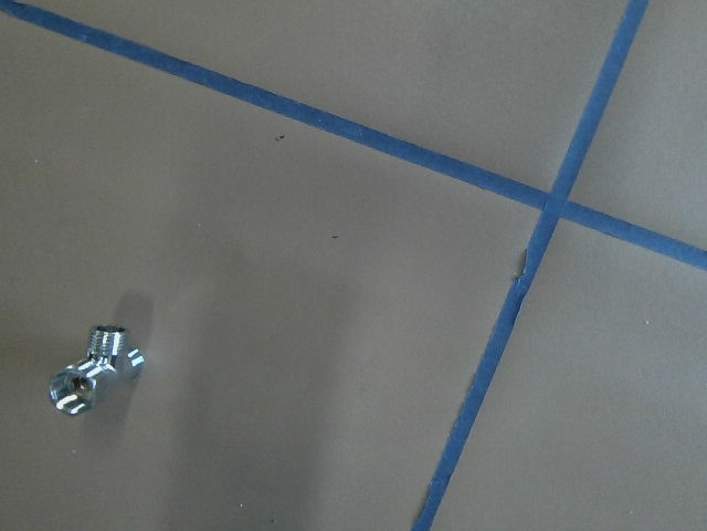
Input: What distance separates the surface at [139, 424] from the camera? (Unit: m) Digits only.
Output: 0.312
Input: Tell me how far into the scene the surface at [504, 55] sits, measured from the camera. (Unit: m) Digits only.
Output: 0.282
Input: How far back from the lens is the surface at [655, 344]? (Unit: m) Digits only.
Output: 0.288
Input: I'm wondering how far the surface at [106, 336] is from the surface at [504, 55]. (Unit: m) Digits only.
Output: 0.266
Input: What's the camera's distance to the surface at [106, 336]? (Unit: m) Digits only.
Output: 0.275
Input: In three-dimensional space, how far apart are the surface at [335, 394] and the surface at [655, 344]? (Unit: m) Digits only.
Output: 0.185
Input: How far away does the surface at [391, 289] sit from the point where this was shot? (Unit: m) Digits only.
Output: 0.296
